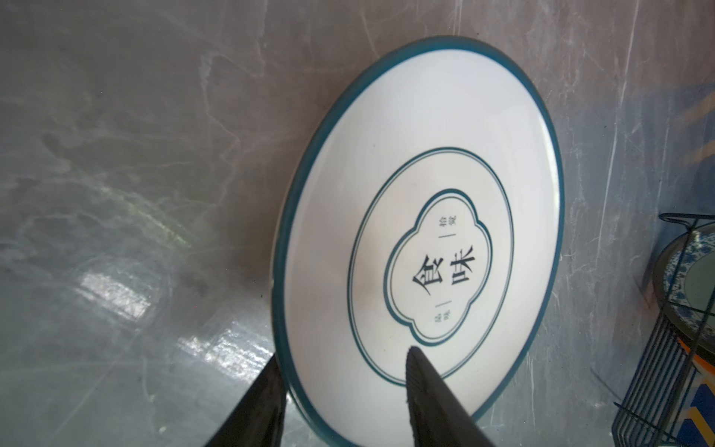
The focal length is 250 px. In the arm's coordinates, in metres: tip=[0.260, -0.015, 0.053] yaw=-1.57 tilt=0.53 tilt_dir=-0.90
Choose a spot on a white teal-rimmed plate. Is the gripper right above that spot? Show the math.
White teal-rimmed plate: pixel (418, 235)
Where the gripper would land: (333, 344)
Gap right in the image ≈ 0.049 m
Gap up in the image ≈ 0.038 m
Image right, in the arm's axes = (cos(yaw), sin(yaw)) = (cos(-1.57), sin(-1.57)) = (0.001, -1.000)
Image up, in the arm's axes = (-sin(yaw), cos(yaw)) = (1.000, 0.001)
Move = gap right × image right + gap up × image up = 0.049 × (0.001, -1.000) + 0.038 × (1.000, 0.001) = (0.038, -0.049) m
New position = tip + move = (0.260, -0.015) + (0.038, -0.049) = (0.298, -0.064) m
Distance to move = √(0.038² + (-0.049)²) = 0.062 m
Lined up (within 0.02 m)? 0.062 ≥ 0.02, so no
